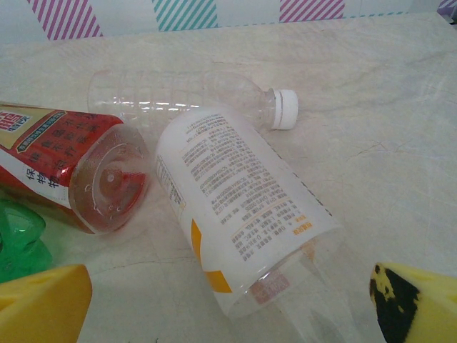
### After a horizontal flip of the picture, which one should I tell a viewer is the rightmost, the red-labelled bottle at pixel [71, 168] or the white-labelled bottle at pixel [235, 200]?
the red-labelled bottle

### To keep a tool well away from the white-labelled bottle at pixel [235, 200], on which side of the red-labelled bottle at pixel [71, 168] should it wait, right or left in the image?
left

